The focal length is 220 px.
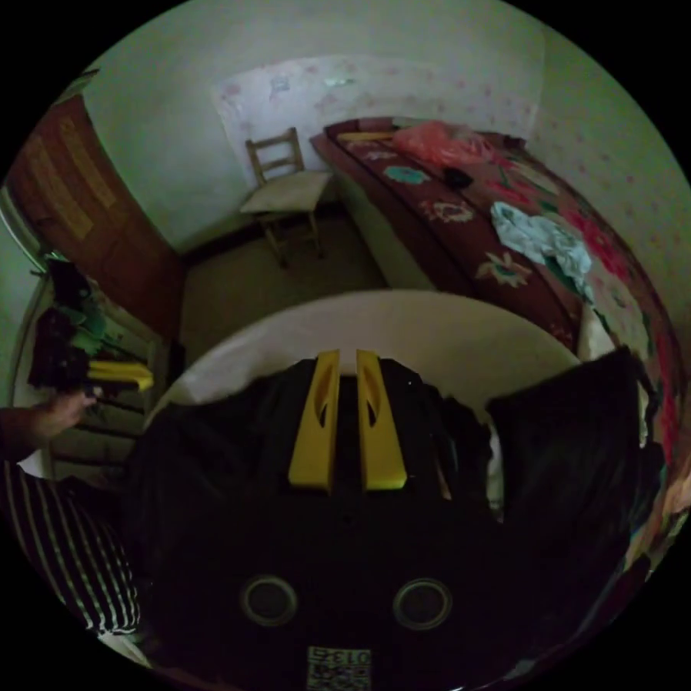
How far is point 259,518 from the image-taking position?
0.042 m

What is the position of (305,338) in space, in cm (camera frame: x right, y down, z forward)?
(-7.0, -1.2, 37.8)

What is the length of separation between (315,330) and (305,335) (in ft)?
0.066

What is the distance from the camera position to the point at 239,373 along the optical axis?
0.369 metres

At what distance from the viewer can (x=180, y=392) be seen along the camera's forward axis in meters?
0.349

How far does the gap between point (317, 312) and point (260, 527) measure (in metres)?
0.363

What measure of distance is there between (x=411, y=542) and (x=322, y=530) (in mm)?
22

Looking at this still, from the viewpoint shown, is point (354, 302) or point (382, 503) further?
point (354, 302)

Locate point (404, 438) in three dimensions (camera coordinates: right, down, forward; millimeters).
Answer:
(20, 32, 69)

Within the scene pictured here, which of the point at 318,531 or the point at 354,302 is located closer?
the point at 318,531

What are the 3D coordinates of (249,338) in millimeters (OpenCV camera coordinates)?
(-176, -14, 377)

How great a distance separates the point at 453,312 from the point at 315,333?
247 mm

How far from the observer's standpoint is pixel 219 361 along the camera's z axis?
367 mm

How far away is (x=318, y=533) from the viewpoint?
0.129ft

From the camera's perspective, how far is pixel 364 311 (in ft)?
1.254

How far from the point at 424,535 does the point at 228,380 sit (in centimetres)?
40.5

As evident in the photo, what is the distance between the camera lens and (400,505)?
4.5 centimetres

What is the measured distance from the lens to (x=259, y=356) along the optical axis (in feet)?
1.230

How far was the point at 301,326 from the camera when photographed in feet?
1.255

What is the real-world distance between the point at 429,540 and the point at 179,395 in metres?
0.470
